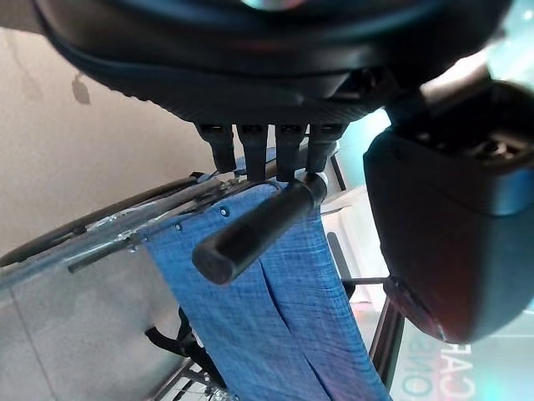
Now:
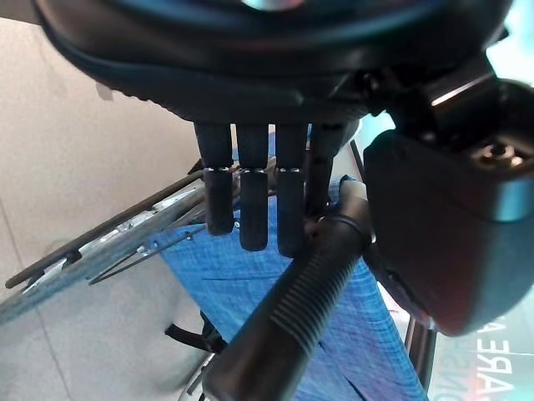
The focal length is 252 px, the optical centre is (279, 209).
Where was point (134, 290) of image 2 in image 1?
[116, 291]
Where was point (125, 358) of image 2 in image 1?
[108, 358]
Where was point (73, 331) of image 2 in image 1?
[55, 332]
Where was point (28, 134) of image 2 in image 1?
[6, 138]
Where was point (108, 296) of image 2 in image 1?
[89, 297]
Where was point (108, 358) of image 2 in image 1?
[92, 358]
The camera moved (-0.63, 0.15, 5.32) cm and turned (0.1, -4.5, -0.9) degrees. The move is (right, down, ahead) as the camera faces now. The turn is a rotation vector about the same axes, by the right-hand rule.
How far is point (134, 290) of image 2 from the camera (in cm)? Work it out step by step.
Same point in image 1: (116, 291)
Lens distortion: small
Without the rotation = (116, 291) rotated by (-0.1, 4.5, 0.9) degrees = (142, 285)
Disparity in x = 142 − 134 = 8 px, too small to triangulate
Estimated depth ≈ 79.5 cm
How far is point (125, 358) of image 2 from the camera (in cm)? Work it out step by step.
Same point in image 1: (108, 358)
Lens distortion: small
Without the rotation = (108, 358) rotated by (-0.1, 4.5, 0.9) degrees = (133, 349)
Disparity in y = 349 − 358 = -9 px, too small to triangulate
Estimated depth ≈ 73.0 cm
